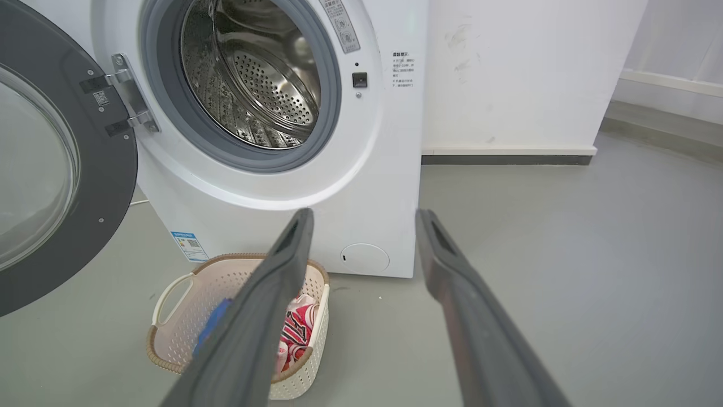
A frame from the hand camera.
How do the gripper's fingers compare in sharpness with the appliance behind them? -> The gripper's fingers look blurrier than the appliance behind them.
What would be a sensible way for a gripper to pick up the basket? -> Grasp it by its rim or handle
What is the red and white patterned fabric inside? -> The basket
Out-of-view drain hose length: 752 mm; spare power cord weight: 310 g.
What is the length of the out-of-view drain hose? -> The out-of-view drain hose is 752 mm long.
What distance is there between the white laundry basket at pixel [225, 271] and the white washing machine at pixel [373, 187]? -> around 15.0 inches
